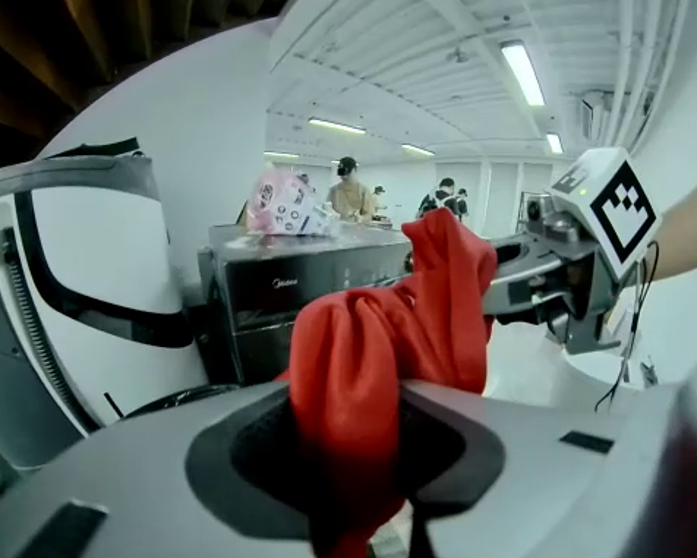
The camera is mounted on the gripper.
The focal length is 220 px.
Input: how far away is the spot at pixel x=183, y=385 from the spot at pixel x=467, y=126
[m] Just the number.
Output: 5.00
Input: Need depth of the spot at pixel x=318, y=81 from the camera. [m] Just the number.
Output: 2.30
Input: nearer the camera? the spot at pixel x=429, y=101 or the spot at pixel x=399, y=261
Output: spot at pixel x=399, y=261
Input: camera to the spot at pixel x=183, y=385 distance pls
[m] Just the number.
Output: 0.45
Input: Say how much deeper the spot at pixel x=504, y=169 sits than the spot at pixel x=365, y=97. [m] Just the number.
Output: 1.58
